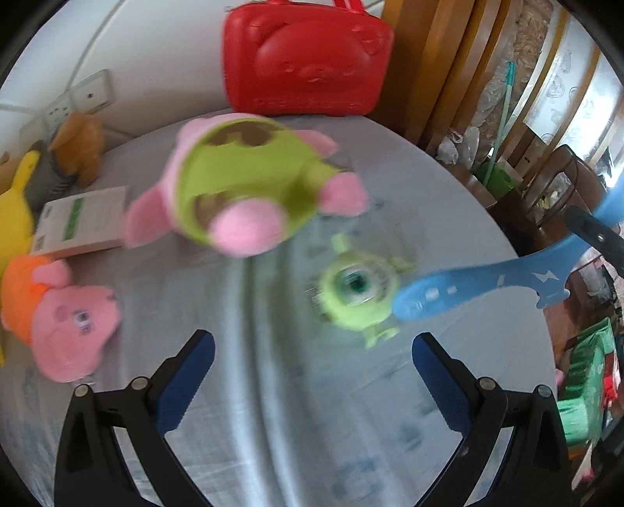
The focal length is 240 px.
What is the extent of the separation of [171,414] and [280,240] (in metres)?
0.11

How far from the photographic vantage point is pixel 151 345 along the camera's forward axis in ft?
0.60

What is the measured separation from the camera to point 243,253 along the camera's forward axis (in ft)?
0.46

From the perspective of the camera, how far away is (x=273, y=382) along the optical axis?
186 mm

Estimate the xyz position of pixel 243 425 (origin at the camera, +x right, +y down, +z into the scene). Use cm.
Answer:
(-5.7, 13.7, 16.2)

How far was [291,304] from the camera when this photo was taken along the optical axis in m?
0.22

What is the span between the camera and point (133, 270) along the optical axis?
8.52 inches

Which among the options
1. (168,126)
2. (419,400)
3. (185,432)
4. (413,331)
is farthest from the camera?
(168,126)

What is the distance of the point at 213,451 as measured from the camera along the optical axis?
14.5 centimetres

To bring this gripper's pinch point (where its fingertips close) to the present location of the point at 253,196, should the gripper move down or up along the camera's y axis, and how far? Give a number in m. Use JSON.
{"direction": "up", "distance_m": 0.075}

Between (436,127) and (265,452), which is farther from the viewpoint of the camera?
(436,127)

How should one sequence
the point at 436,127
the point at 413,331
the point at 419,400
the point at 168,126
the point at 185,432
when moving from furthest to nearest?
the point at 436,127 > the point at 168,126 > the point at 413,331 > the point at 419,400 > the point at 185,432

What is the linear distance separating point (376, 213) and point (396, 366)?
0.19 m

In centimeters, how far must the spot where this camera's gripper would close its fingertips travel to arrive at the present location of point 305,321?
8.8

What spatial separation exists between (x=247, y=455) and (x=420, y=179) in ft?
1.44

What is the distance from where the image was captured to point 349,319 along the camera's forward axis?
0.19 meters

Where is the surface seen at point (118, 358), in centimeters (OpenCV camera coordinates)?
(-19.4, 9.6, 16.8)

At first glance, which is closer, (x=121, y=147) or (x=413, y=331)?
(x=413, y=331)

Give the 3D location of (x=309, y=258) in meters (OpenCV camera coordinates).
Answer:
(-0.003, -0.005, 0.250)

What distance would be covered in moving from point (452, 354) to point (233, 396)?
22.6 cm

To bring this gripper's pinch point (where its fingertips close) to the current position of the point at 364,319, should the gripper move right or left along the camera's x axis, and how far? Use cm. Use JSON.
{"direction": "right", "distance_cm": 4.4}

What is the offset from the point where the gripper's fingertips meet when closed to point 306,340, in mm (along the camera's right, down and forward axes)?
(-4, 35, 78)

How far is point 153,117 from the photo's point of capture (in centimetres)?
36.3

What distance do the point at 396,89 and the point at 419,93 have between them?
64 millimetres

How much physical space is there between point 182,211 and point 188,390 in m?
0.14

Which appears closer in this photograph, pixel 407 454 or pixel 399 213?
pixel 407 454

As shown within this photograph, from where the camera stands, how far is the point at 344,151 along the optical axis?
36.1 centimetres
